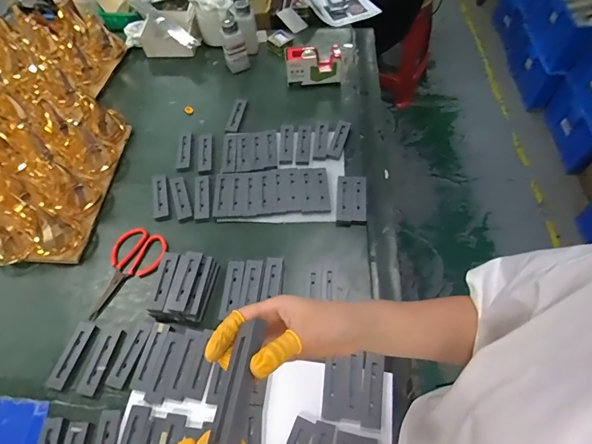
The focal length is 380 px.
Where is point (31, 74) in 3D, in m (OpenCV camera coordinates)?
(-0.663, -0.371, 0.955)

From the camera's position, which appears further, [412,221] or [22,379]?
[412,221]

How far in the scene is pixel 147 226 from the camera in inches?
30.25

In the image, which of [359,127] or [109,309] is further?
[359,127]

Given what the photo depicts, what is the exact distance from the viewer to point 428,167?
66.43 inches

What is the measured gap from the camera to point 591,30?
1.536 m

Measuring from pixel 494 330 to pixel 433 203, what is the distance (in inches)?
51.75

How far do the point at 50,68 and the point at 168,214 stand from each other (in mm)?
535

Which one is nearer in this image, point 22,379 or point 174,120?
point 22,379

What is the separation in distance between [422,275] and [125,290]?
114.7cm

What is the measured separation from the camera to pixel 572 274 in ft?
0.944

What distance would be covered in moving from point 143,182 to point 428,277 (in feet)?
3.704

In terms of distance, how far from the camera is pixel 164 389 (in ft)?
1.987

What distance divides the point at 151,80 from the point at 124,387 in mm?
756

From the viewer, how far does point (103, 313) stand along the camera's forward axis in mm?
674

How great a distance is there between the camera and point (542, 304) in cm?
30.0

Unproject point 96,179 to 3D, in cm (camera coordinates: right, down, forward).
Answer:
(-42.5, -9.0, 81.2)

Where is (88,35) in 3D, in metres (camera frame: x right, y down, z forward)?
(-0.551, -0.496, 1.010)

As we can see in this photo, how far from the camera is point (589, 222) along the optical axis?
144.6 centimetres

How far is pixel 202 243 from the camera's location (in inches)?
29.26

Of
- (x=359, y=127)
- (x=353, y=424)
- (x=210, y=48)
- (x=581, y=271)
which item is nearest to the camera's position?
(x=581, y=271)

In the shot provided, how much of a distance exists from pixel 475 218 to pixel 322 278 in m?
1.148

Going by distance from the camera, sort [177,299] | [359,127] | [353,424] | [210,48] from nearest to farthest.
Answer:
[353,424] → [177,299] → [359,127] → [210,48]
